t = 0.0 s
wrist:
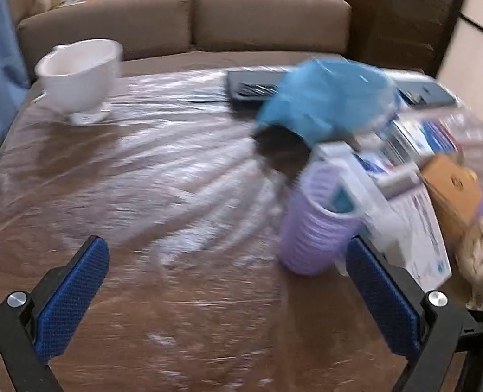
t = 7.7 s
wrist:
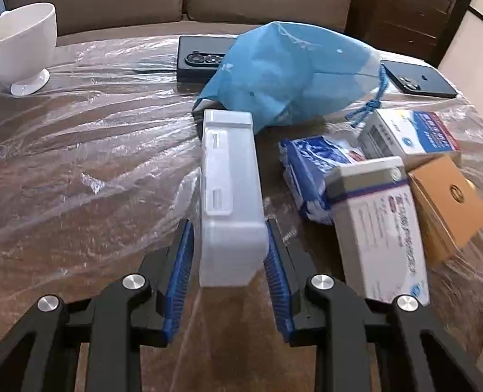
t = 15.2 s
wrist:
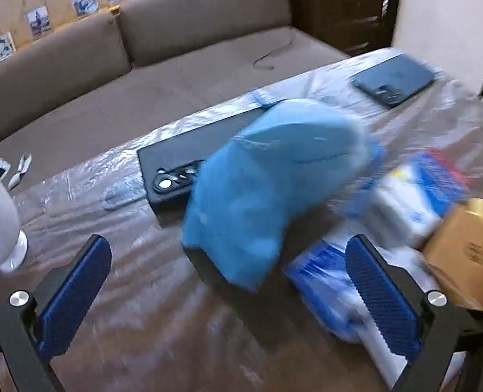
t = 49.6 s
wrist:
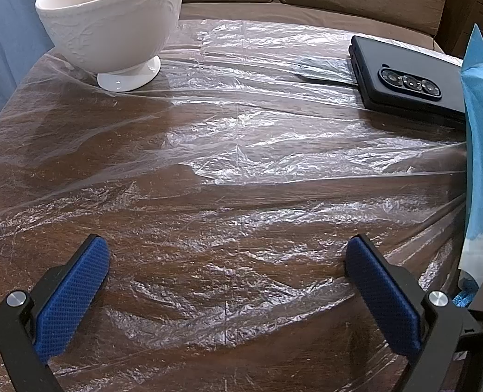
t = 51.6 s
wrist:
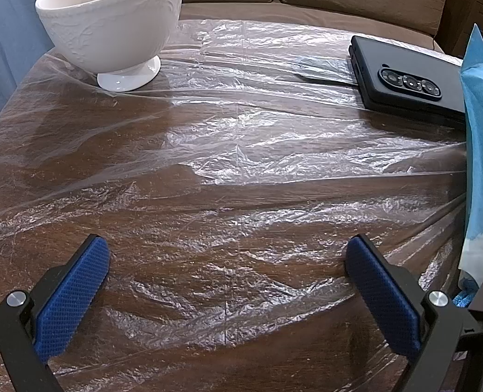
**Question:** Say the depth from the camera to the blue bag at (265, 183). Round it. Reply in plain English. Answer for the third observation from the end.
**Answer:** 17 centimetres or so.

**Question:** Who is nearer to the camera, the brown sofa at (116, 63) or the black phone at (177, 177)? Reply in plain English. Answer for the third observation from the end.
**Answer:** The black phone is nearer.

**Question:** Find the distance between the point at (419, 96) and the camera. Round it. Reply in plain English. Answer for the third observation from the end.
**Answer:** Estimated at 30 centimetres.

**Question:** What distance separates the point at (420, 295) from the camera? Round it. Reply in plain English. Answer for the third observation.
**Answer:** It's roughly 7 centimetres from the lens.

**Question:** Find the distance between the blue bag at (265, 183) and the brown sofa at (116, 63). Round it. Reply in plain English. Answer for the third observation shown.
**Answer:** My estimate is 127 centimetres.

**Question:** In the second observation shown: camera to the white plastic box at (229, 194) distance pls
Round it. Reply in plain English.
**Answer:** It's roughly 11 centimetres from the lens.

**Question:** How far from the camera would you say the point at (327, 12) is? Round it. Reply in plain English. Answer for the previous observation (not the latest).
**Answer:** 106 centimetres.

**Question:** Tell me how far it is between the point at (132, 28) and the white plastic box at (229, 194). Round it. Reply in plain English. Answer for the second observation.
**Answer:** I'd say 133 centimetres.

